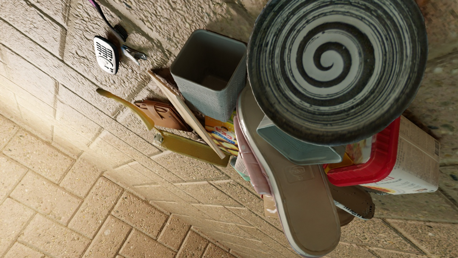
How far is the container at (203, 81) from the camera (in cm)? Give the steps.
Edge pixels: (234, 39), (202, 113)
True size parallel to the image plane ≈ 12.7 cm
Size in pixels = √((234 − 202)² + (113 − 39)²) = 81 px
Focal length ≈ 330 px
Distance from the camera = focal length × true size ÷ size in pixels = 330 × 12.7 ÷ 81 = 51.7 cm
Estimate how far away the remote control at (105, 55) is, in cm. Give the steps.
Edge pixels: (103, 37), (109, 73)
True size parallel to the image plane ≈ 7.7 cm
Size in pixels = √((109 − 103)² + (73 − 37)²) = 36 px
Distance from the camera = focal length × true size ÷ size in pixels = 330 × 7.7 ÷ 36 = 70.6 cm
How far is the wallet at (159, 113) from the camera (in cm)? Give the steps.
Edge pixels: (134, 102), (192, 130)
True size parallel to the image plane ≈ 16.2 cm
Size in pixels = √((192 − 134)² + (130 − 102)²) = 64 px
Distance from the camera = focal length × true size ÷ size in pixels = 330 × 16.2 ÷ 64 = 83.5 cm
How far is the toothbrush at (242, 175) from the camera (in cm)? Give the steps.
Edge pixels: (231, 156), (247, 181)
True size parallel to the image plane ≈ 7.8 cm
Size in pixels = √((247 − 231)² + (181 − 156)²) = 30 px
Distance from the camera = focal length × true size ÷ size in pixels = 330 × 7.8 ÷ 30 = 85.8 cm
